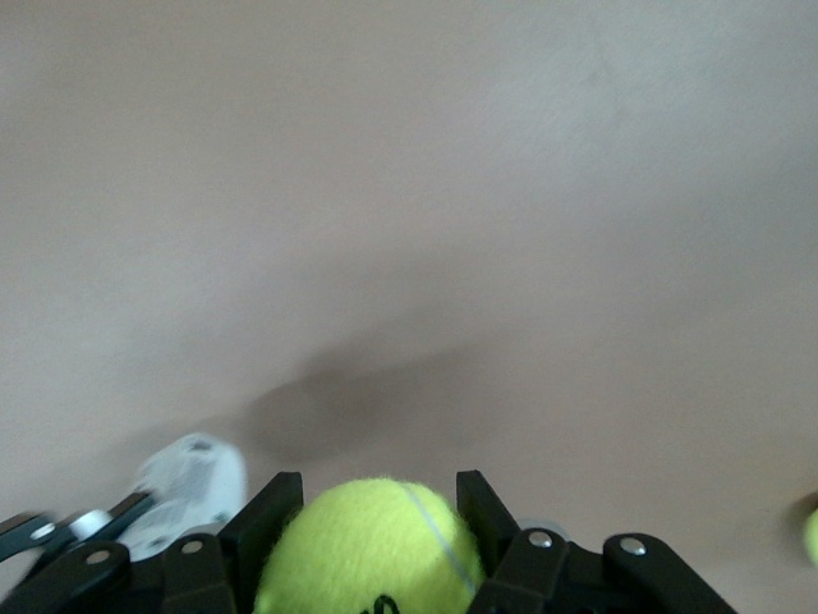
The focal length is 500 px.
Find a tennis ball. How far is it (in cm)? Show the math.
Position in the image: (378, 546)
Edge pixels: (276, 546), (476, 546)
Size in the image = 476 - 276 = 200 px
Real size: about 4.9 cm
Depth = focal length * real size / size in the image = 500 * 4.9 / 200 = 12.2 cm
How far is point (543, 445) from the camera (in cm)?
40.6
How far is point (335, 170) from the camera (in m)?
0.369
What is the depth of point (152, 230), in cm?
39.1
